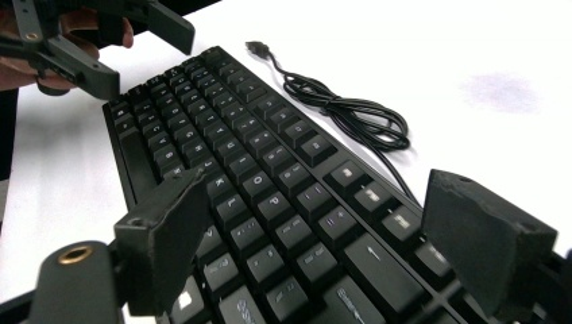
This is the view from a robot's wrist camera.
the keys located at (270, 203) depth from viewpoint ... 0.154 m
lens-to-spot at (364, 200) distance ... 0.142 m
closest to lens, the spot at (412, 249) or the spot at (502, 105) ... the spot at (412, 249)
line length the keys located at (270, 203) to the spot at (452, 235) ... 0.091 m
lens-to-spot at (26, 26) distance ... 0.184 m
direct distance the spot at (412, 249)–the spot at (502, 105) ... 0.137 m
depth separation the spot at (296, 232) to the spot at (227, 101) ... 0.086 m
